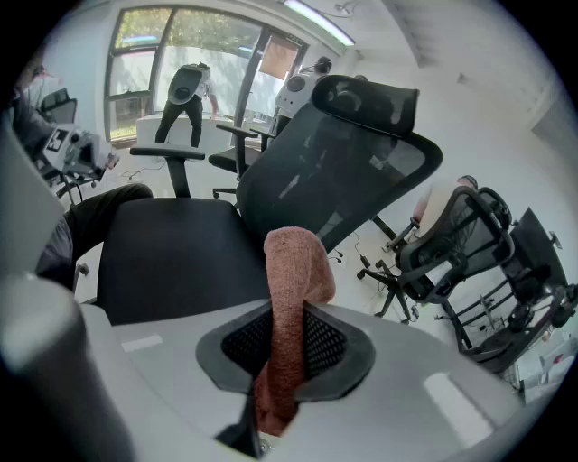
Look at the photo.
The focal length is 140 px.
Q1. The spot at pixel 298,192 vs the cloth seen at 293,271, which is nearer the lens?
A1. The cloth seen at 293,271 is the nearer one.

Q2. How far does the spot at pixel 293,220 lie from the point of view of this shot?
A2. 37.7 cm.

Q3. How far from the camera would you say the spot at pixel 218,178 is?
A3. About 145.5 cm from the camera.

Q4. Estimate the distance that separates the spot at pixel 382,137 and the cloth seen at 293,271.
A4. It's about 41.6 cm.

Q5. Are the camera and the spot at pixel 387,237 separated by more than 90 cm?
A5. Yes

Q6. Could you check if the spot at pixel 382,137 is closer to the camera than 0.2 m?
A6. No

